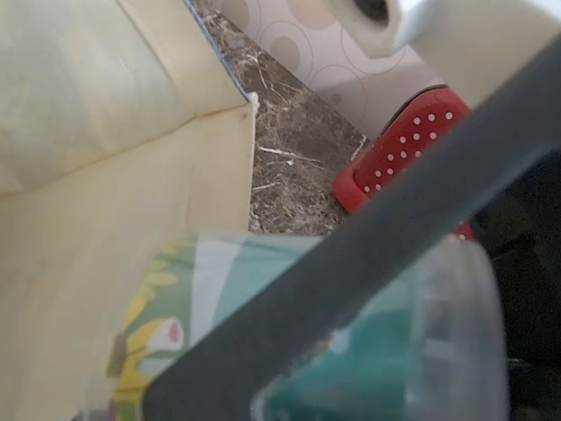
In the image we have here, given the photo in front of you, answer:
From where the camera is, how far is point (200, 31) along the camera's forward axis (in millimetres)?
206

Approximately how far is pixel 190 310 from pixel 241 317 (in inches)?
0.90

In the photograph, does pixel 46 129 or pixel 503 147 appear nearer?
pixel 503 147

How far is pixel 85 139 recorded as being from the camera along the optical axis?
0.27m

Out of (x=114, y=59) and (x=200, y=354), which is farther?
(x=114, y=59)

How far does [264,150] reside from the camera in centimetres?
54.5

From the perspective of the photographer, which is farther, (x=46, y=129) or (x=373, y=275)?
(x=46, y=129)

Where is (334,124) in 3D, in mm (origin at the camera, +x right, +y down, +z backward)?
(78, -116, -643)

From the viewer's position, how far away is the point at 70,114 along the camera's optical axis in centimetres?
26.3

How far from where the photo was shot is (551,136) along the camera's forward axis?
0.05 metres

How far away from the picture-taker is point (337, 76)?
716 mm

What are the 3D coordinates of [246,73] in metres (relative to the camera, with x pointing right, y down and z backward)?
(-0.046, -0.178, -0.627)

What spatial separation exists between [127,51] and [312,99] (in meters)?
0.46

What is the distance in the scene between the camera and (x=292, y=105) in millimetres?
628

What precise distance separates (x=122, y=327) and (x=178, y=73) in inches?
6.46

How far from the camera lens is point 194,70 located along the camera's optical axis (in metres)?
0.22

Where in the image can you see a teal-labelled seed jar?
(342, 389)

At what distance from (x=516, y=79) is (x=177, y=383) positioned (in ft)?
0.18
